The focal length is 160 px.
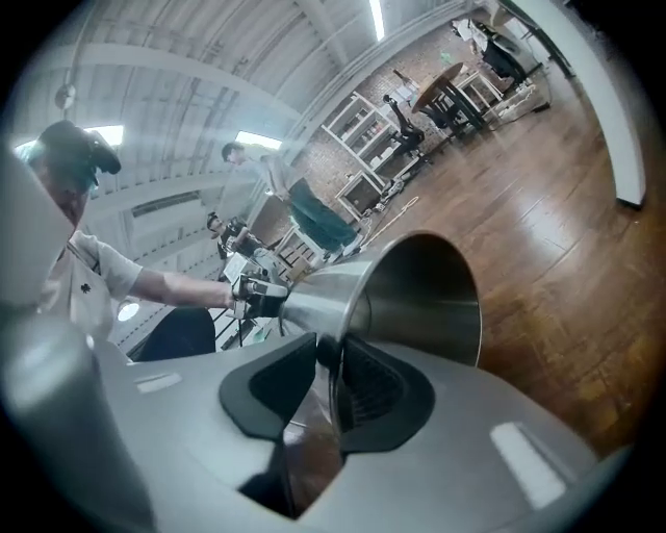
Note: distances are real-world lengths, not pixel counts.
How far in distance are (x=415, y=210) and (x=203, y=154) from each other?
3177 mm

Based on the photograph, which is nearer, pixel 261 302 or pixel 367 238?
pixel 261 302

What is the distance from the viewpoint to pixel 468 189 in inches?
20.45

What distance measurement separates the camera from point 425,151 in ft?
7.833

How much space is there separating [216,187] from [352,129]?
2877mm

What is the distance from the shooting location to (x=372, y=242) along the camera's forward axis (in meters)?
1.082

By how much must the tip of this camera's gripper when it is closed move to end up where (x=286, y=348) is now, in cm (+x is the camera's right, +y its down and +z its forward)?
(-1.7, -1.0, -3.5)

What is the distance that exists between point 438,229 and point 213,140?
127.25 inches

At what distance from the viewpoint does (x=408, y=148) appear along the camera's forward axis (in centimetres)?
180.0

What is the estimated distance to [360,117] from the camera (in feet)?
7.698

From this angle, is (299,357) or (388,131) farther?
(388,131)

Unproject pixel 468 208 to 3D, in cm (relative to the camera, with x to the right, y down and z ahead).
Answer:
(47.5, -19.1, 43.8)

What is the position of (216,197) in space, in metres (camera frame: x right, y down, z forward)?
(-2.536, -1.416, 2.788)

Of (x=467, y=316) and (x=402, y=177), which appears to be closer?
(x=467, y=316)

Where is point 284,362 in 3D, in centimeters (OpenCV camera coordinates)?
(-2.4, 4.8, 6.5)

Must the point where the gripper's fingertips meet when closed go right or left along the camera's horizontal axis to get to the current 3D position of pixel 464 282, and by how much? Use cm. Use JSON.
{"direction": "right", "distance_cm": 14.2}

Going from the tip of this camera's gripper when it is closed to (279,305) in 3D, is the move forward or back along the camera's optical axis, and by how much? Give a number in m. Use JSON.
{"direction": "forward", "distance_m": 0.256}

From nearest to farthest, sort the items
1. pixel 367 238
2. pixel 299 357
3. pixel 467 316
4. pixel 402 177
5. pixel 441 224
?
pixel 299 357 < pixel 467 316 < pixel 441 224 < pixel 367 238 < pixel 402 177

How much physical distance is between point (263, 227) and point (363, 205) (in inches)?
116.49

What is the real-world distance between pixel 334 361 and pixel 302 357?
22mm

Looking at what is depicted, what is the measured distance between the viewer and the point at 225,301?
1.158 feet

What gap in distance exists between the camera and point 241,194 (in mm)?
3399

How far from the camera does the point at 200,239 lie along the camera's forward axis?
312.2cm

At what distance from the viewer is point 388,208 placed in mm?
1563

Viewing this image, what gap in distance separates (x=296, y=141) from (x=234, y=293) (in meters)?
3.978

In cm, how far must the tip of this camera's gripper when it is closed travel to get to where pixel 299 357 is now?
3.3

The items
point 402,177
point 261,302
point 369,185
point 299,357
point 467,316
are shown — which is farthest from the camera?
point 369,185
